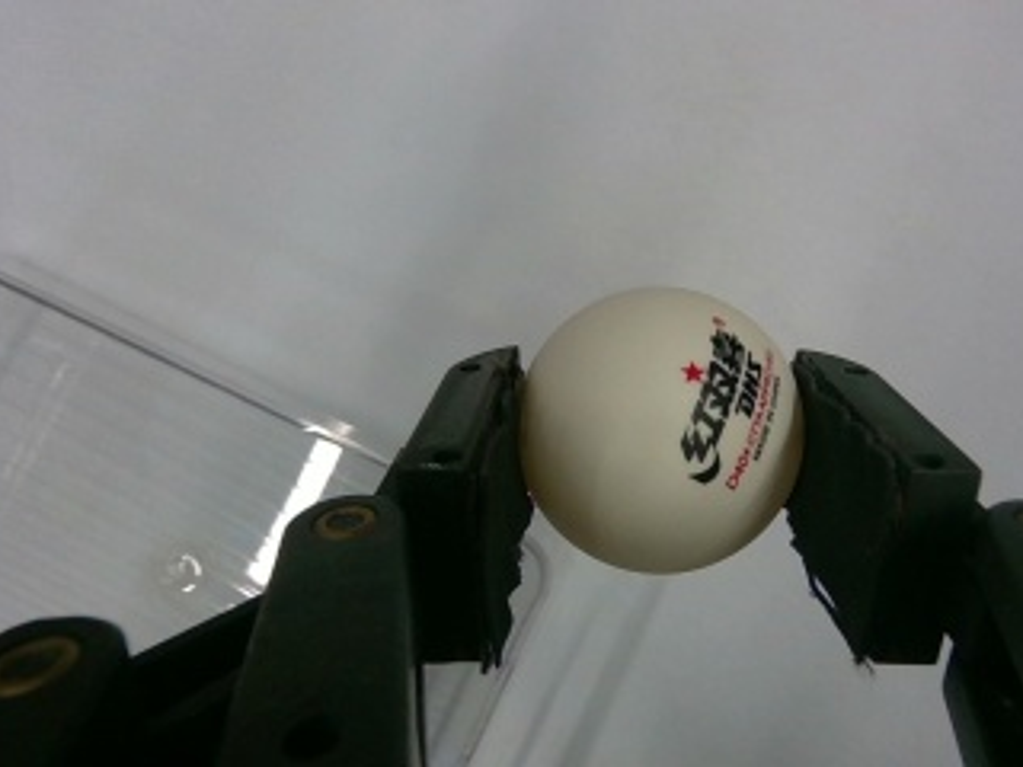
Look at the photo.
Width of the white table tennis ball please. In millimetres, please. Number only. 37
